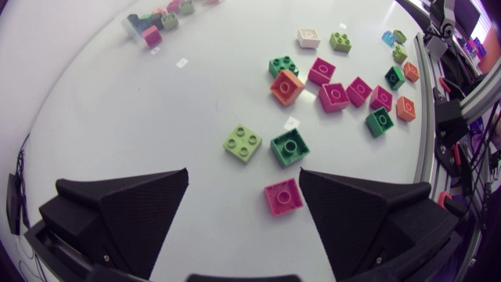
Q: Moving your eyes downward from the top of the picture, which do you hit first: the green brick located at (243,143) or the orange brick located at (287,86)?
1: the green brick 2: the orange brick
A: 2
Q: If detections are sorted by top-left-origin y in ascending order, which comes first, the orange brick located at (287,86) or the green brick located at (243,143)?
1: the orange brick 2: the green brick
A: 1
